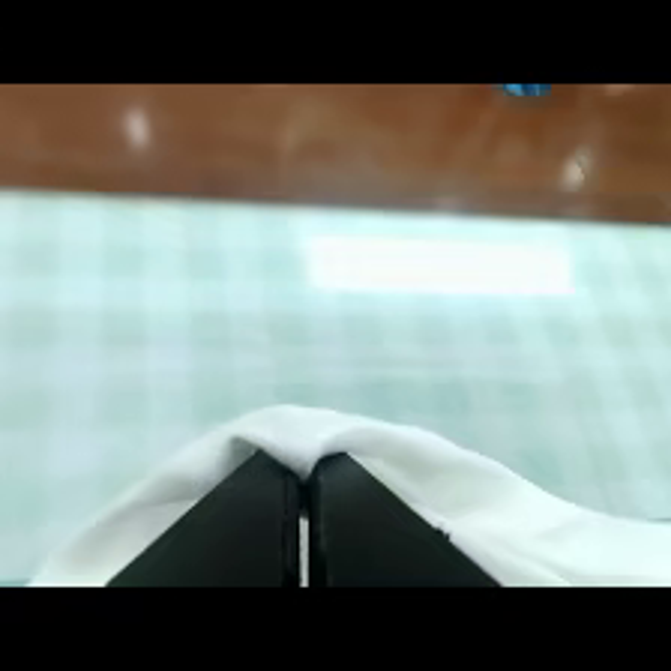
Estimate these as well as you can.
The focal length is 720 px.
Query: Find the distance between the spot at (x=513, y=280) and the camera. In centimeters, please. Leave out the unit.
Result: 79.9
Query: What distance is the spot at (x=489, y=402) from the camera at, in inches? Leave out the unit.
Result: 27.8
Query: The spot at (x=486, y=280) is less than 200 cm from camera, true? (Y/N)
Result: Y
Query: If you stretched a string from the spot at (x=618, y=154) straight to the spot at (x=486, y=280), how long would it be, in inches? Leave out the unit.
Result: 13.2
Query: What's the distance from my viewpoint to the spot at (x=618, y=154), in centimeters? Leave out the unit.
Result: 96.2
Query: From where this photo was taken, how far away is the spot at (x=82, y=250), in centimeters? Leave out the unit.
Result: 67.1
